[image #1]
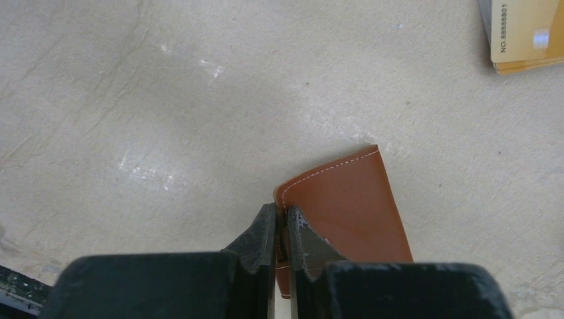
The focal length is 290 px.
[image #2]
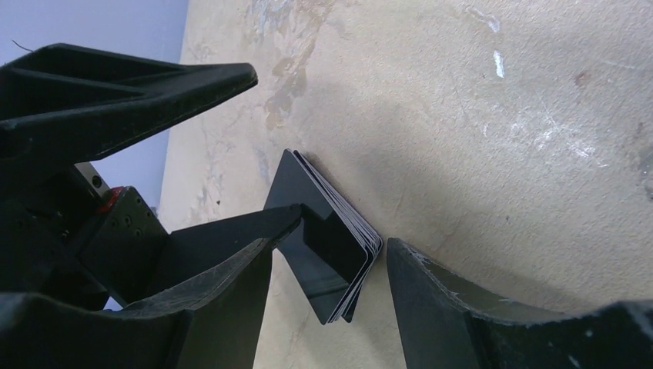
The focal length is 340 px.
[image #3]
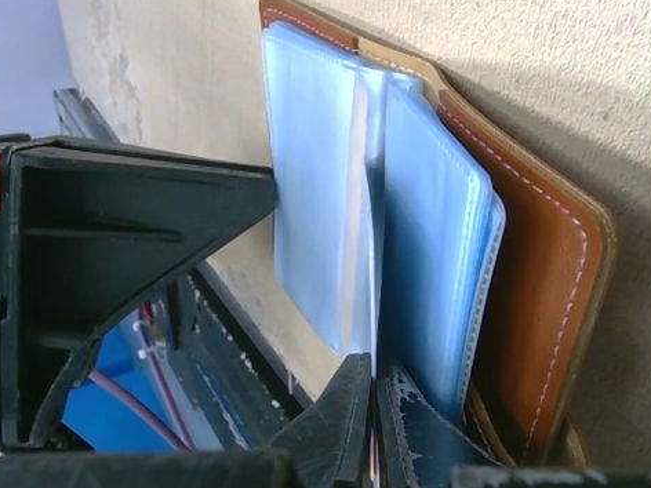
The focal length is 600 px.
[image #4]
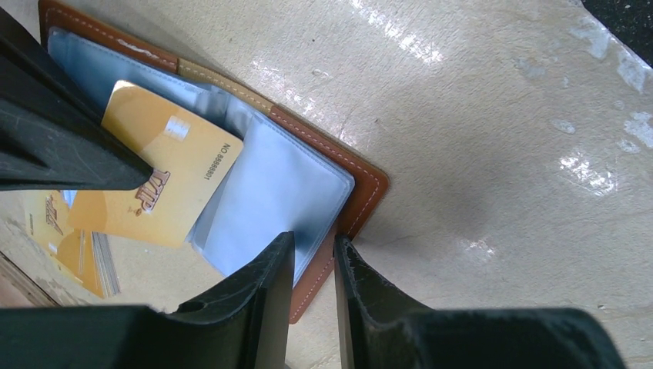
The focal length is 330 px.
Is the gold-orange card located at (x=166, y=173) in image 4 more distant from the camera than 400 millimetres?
nope
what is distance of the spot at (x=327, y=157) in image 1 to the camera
It's about 175 millimetres away.
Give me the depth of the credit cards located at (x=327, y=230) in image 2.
Roughly 170 millimetres from the viewpoint.
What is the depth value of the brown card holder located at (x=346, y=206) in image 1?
The depth is 169 millimetres.
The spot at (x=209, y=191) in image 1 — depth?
About 176 millimetres from the camera.
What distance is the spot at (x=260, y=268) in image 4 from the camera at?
99 millimetres, roughly.
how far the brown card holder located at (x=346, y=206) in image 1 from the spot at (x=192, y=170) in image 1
Approximately 94 millimetres.
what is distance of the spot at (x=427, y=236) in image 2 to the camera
Roughly 140 millimetres from the viewpoint.
